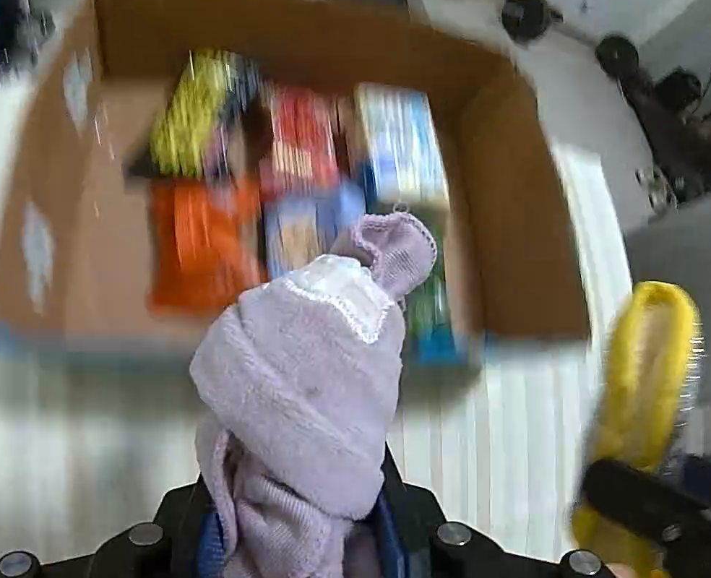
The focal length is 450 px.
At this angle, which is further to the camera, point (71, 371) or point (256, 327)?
point (71, 371)

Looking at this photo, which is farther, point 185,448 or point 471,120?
point 471,120

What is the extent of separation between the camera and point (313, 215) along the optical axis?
26.9cm

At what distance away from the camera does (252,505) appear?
8.1 cm

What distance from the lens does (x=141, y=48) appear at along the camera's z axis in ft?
0.839

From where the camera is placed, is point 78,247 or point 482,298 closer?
point 78,247

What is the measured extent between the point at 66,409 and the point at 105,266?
95 millimetres

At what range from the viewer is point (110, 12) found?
0.720ft

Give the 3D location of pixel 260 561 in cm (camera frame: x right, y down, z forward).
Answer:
(-1.8, 5.6, 7.7)

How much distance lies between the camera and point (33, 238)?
0.187 meters

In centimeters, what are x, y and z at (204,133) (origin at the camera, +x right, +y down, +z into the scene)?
(-9.4, -10.3, 26.3)

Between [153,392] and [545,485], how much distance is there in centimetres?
32.4

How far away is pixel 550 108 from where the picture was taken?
1712mm

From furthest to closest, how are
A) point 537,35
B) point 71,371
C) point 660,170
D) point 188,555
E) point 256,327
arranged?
1. point 660,170
2. point 537,35
3. point 71,371
4. point 256,327
5. point 188,555

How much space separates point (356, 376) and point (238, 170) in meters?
0.223

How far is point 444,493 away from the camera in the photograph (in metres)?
0.300

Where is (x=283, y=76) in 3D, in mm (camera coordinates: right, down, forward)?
(-50, -165, 311)

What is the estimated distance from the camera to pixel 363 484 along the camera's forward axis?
8.3cm

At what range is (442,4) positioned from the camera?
65.98 inches

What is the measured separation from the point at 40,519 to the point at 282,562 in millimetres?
234

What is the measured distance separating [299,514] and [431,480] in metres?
0.250

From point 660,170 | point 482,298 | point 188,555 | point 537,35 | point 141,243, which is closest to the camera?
point 188,555

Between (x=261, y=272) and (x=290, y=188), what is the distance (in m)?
0.057
